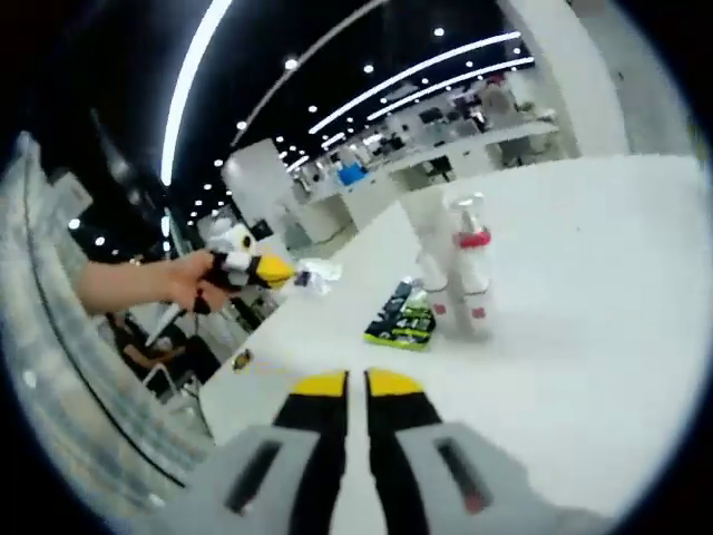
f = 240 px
distance camera the surface at x=371, y=208
=> 287.7 cm
Estimate the distance between the camera and the surface at x=263, y=276.
=> 27.1 cm
farther from camera: the surface at x=223, y=240 or the surface at x=509, y=193?
=> the surface at x=509, y=193
What depth would a depth sensor at the camera report for the surface at x=364, y=195?
=> 280.6 cm
What depth does the camera see the surface at x=506, y=330 at?
=> 24.3 cm
